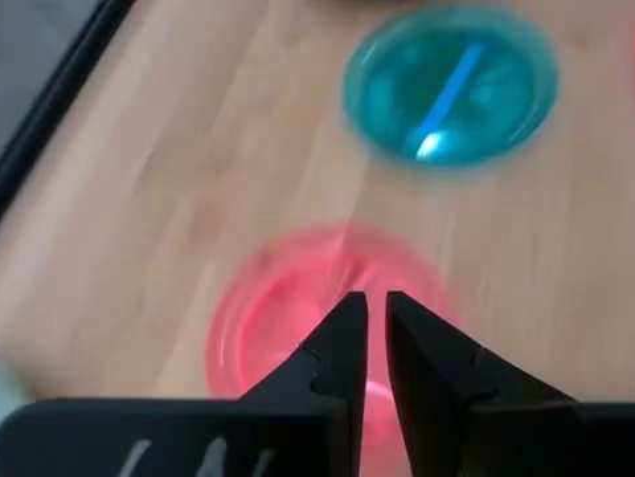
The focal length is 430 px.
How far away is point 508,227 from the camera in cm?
27.6

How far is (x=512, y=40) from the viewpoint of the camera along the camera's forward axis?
1.073 ft

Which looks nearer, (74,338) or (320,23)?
(74,338)

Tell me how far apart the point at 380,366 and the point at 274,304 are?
8.2 centimetres

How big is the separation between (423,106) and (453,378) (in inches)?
11.74

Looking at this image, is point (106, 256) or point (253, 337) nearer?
point (253, 337)

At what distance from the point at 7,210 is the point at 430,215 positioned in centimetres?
36.2

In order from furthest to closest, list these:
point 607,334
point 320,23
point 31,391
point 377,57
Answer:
1. point 320,23
2. point 377,57
3. point 31,391
4. point 607,334

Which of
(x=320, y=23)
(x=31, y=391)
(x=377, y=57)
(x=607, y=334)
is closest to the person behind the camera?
(x=607, y=334)

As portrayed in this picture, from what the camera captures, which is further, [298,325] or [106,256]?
[106,256]

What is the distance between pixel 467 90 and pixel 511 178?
82mm

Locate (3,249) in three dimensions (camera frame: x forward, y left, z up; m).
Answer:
(0.368, 0.263, -0.009)

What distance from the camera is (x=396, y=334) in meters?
0.091

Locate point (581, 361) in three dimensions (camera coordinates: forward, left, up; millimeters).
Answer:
(236, -151, -70)

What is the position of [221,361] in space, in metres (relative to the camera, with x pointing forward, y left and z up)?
(0.282, 0.062, -0.080)

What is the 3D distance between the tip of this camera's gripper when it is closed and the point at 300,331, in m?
0.178

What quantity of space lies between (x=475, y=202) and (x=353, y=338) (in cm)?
23.7

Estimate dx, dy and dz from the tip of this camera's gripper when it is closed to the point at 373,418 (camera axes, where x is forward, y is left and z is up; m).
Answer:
(0.140, -0.018, -0.085)

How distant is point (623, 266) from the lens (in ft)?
0.819

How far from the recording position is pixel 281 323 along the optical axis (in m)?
0.285

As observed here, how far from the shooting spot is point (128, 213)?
35.2 cm

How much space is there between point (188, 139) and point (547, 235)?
28.8 cm

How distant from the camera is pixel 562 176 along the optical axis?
0.281 metres

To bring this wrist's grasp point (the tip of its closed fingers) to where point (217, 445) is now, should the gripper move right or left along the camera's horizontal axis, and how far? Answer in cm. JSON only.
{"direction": "left", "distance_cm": 2.3}

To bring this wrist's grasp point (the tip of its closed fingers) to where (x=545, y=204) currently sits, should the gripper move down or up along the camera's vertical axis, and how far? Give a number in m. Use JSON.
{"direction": "up", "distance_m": 0.043}

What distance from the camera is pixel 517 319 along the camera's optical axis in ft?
0.828

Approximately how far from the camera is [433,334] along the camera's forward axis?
79 millimetres
